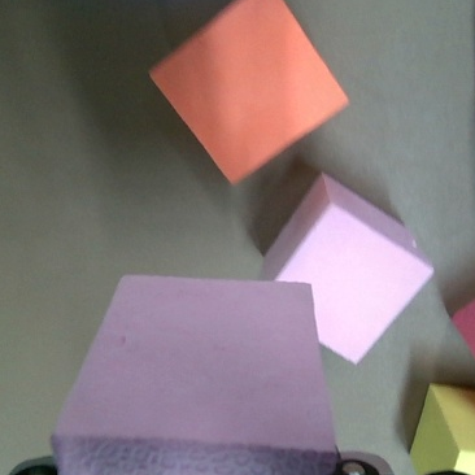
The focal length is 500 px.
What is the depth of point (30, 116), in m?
0.28
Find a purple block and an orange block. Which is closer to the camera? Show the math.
Purple block: at (194, 438), depth ≈ 10.7 cm
Orange block: at (248, 83), depth ≈ 20.9 cm
Compare the depths: 10.7 < 20.9
Closer to the camera: purple block
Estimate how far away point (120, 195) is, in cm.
29.2
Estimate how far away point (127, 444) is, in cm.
10.6
